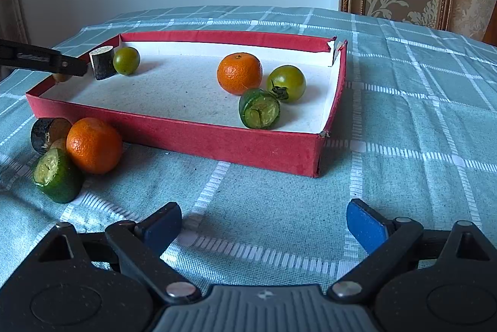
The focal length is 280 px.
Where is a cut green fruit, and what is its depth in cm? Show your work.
Location: (258, 105)
Edge pixels: (238, 108), (279, 108)
Apparent span = 279 - 238 = 41 px
True span: about 3.1 cm
Depth = focal length * true span / apparent span = 280 * 3.1 / 41 = 21.2 cm
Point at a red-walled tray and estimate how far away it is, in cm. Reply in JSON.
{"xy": [289, 149], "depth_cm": 16.9}
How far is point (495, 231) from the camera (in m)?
0.132
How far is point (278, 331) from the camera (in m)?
0.044
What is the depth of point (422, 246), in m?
0.081
